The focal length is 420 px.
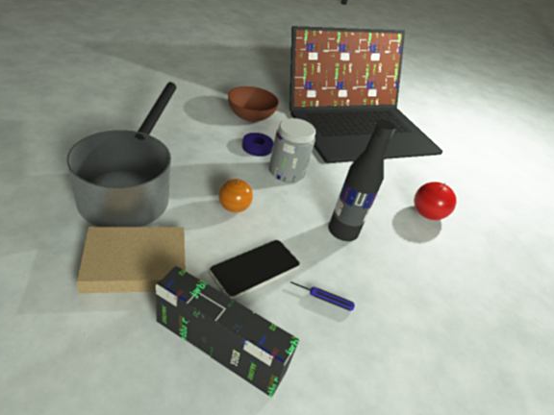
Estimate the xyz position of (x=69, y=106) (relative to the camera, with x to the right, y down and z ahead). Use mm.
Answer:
(-489, -240, 963)

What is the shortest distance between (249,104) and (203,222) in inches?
18.06

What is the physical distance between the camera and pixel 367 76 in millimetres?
1170

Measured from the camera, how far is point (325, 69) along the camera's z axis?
1.115 meters

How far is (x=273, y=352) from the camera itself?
1.628 ft

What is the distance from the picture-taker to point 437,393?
59.4 cm

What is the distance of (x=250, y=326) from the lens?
0.516 meters

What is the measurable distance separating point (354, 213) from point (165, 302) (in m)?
0.361

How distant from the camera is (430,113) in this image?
4.165ft

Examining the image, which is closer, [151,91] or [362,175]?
[362,175]

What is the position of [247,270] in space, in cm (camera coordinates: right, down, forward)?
(-4.8, 10.2, 68.2)

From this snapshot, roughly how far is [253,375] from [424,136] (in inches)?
32.55

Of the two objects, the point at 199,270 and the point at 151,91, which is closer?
the point at 199,270

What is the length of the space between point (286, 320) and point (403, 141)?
0.643 meters

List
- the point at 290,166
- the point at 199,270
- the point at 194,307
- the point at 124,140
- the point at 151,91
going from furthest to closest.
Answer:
the point at 151,91 → the point at 290,166 → the point at 124,140 → the point at 199,270 → the point at 194,307

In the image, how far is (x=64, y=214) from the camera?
707mm

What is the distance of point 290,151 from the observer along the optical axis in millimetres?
835

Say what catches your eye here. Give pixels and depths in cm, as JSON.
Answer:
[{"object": "screwdriver", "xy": [329, 298], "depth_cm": 66.4}, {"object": "box", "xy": [224, 329], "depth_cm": 51.1}, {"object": "laptop", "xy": [352, 91], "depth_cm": 116.5}]
